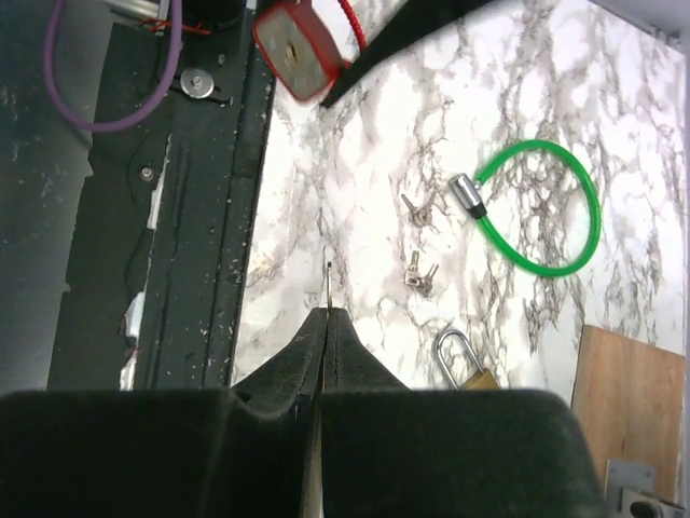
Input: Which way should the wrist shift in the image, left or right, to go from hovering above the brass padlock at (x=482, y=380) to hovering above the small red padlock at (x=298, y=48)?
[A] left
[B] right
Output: A
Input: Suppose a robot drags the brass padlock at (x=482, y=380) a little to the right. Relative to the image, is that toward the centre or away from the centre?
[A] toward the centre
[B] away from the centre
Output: B
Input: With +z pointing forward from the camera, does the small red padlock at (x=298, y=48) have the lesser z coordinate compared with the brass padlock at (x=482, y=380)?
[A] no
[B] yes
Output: B
